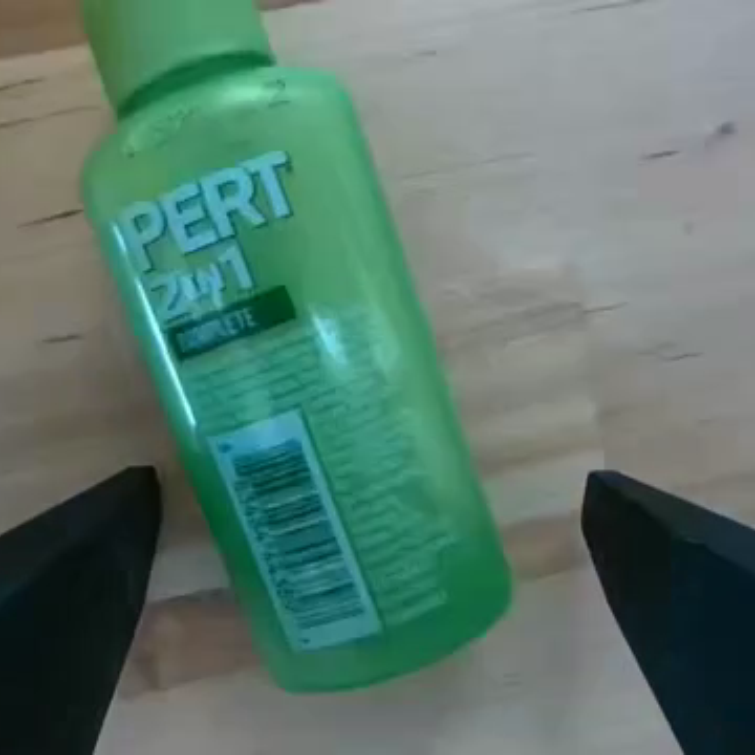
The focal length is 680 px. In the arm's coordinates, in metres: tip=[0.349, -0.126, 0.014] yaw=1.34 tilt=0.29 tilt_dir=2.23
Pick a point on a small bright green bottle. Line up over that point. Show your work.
Small bright green bottle: at (298, 399)
Where the gripper would land: (368, 501)
Error right in the picture ≈ -0.015 m
Error up in the picture ≈ 0.019 m
Picture right, in the arm's axes = (cos(yaw), sin(yaw)) = (cos(1.34), sin(1.34)) = (0.229, 0.973)
Picture up, in the arm's axes = (-sin(yaw), cos(yaw)) = (-0.973, 0.229)
Move = error right × picture right + error up × picture up = -0.015 × (0.229, 0.973) + 0.019 × (-0.973, 0.229) = (-0.022, -0.010) m
Goal = tip + move = (0.349, -0.126) + (-0.022, -0.010) = (0.327, -0.136) m
Distance to move = √((-0.022)² + (-0.010)²) = 0.024 m
Lined up already (within 0.02 m)? 0.024 ≥ 0.02, so no
